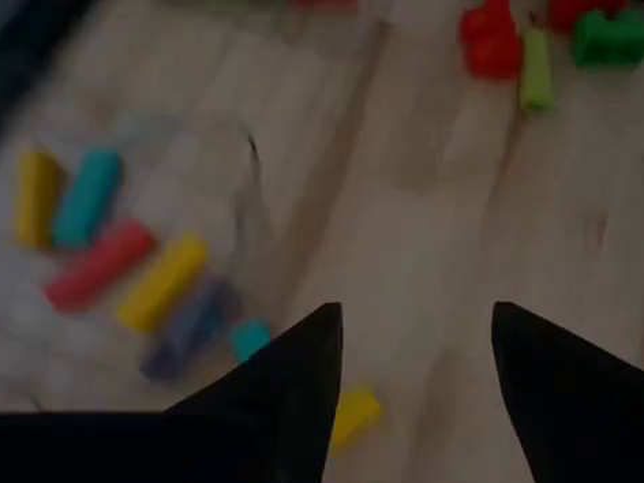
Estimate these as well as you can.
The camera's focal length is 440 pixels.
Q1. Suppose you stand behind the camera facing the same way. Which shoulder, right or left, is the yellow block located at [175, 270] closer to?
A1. Left

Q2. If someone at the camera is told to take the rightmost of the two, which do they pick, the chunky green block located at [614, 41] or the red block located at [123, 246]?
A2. The chunky green block

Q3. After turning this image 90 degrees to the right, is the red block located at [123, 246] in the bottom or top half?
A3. Top

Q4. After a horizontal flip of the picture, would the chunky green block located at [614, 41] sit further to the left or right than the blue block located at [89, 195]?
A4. Left

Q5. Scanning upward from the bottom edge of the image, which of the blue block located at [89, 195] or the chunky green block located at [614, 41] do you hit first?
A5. The blue block

